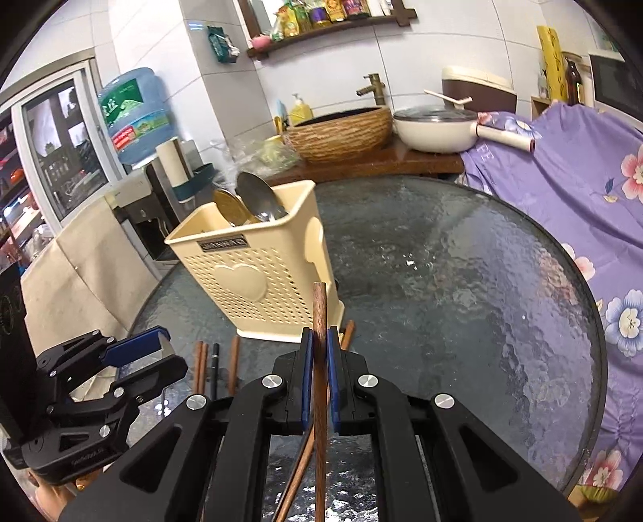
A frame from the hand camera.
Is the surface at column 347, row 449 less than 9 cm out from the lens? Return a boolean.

False

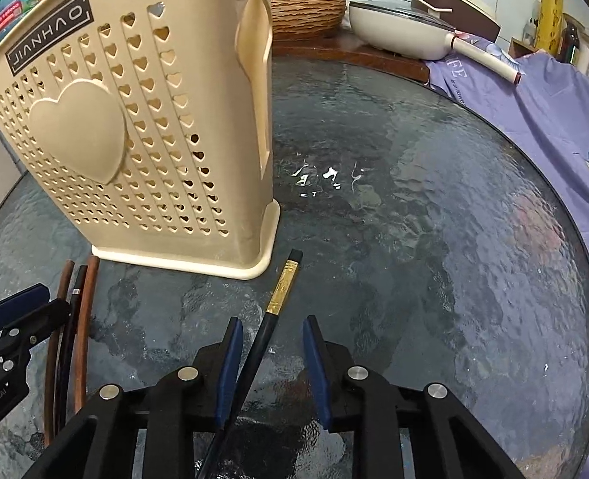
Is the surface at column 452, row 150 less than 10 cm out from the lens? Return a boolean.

False

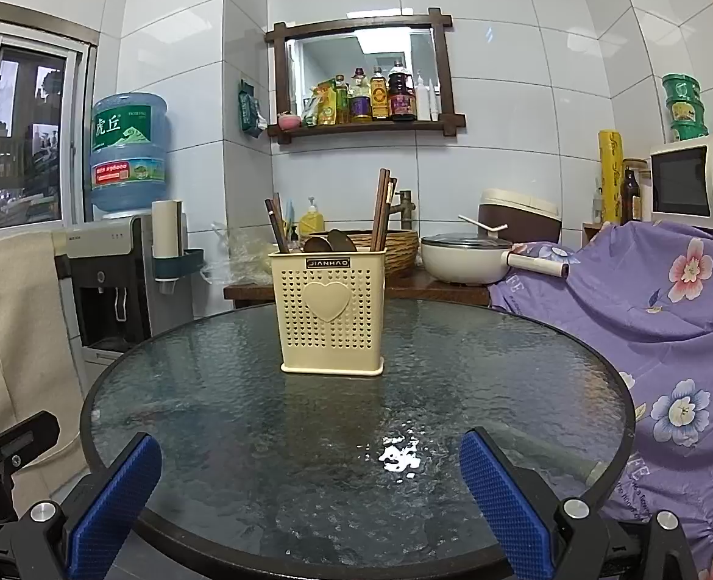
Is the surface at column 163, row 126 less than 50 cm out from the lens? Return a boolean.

False

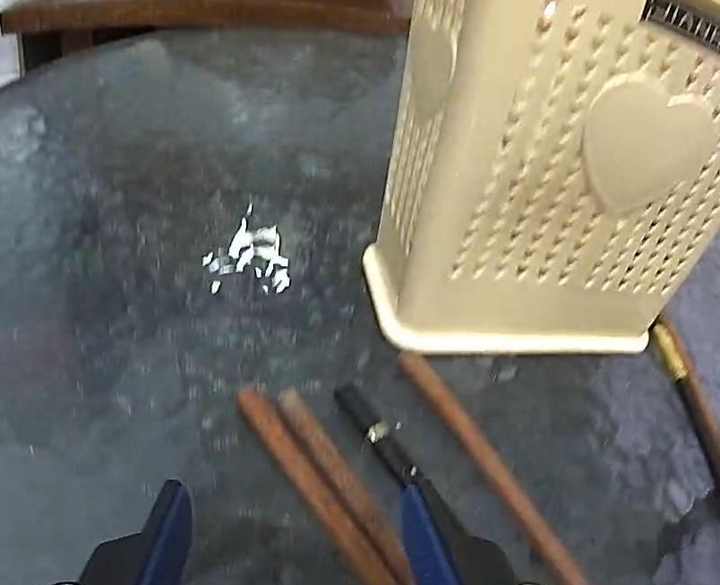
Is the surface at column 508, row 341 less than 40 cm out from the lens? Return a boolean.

True

